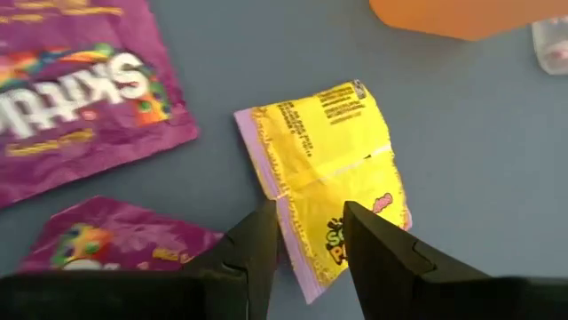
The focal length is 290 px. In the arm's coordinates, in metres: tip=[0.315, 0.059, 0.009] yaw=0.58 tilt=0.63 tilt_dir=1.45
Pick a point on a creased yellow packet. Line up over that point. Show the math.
Creased yellow packet: at (328, 178)
Where the gripper would land: (301, 208)
Offset right in the picture ≈ 0.013 m
Offset up in the picture ≈ 0.012 m
Picture right, in the arm's axes = (cos(yaw), sin(yaw)) = (cos(0.58), sin(0.58)) = (0.836, 0.548)
Picture up, in the arm's axes = (-sin(yaw), cos(yaw)) = (-0.548, 0.836)
Move = offset right × picture right + offset up × picture up = 0.013 × (0.836, 0.548) + 0.012 × (-0.548, 0.836) = (0.004, 0.017) m
Goal = tip + move = (0.315, 0.059) + (0.004, 0.017) = (0.319, 0.076) m
Length of the move = √(0.004² + 0.017²) = 0.017 m
Lined up before moving (within 0.02 m)? 0.017 < 0.02, so yes
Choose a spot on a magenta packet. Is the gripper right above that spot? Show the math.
Magenta packet: at (75, 98)
Where the gripper would land: (301, 208)
Offset right in the picture ≈ -0.079 m
Offset up in the picture ≈ 0.035 m
Picture right, in the arm's axes = (cos(yaw), sin(yaw)) = (cos(0.58), sin(0.58)) = (0.836, 0.548)
Picture up, in the arm's axes = (-sin(yaw), cos(yaw)) = (-0.548, 0.836)
Move = offset right × picture right + offset up × picture up = -0.079 × (0.836, 0.548) + 0.035 × (-0.548, 0.836) = (-0.085, -0.014) m
Goal = tip + move = (0.315, 0.059) + (-0.085, -0.014) = (0.230, 0.045) m
Length of the move = √((-0.085)² + (-0.014)²) = 0.086 m
Lined up (within 0.02 m)? 0.086 ≥ 0.02, so no
